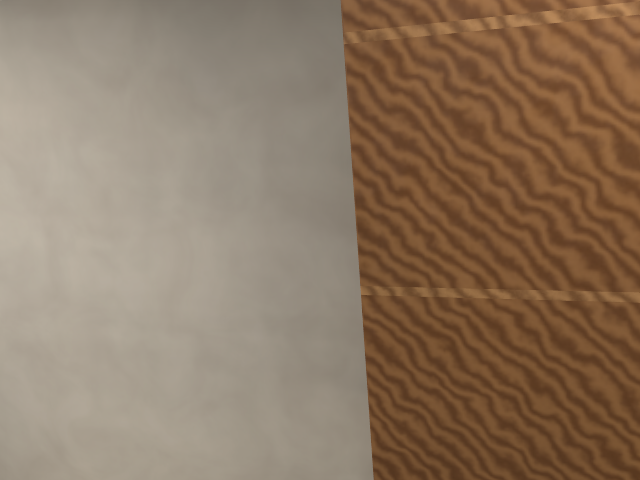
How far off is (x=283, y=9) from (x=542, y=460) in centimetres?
165.7

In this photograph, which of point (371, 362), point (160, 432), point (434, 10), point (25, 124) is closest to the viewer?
point (434, 10)

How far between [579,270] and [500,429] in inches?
15.11

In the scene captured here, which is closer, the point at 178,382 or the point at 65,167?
the point at 65,167

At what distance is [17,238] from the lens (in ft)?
8.879

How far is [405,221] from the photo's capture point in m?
1.131

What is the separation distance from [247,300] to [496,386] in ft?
4.743

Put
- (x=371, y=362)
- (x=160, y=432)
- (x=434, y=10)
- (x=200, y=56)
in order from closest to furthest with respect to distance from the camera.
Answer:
(x=434, y=10) → (x=371, y=362) → (x=200, y=56) → (x=160, y=432)

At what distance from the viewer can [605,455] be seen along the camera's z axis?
1161 mm

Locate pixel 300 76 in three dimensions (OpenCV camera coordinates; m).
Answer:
(-0.072, -0.602, 2.113)

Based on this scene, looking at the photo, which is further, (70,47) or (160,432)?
(160,432)

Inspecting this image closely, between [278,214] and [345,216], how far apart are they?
276 millimetres

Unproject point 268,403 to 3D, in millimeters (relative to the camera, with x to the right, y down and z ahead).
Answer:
(-232, 738, 2591)

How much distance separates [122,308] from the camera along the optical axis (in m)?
2.658

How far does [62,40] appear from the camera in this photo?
7.661 ft

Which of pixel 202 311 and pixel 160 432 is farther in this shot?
pixel 160 432

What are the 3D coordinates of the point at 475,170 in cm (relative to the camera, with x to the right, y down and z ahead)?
(28.9, -12.9, 106.6)

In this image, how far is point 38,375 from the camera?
2.935m

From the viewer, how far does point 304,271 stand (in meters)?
2.345

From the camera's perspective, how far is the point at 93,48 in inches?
90.86

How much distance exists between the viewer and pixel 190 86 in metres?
2.242

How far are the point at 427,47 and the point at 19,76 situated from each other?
207.0 cm

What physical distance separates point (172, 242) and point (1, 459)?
1.821 metres
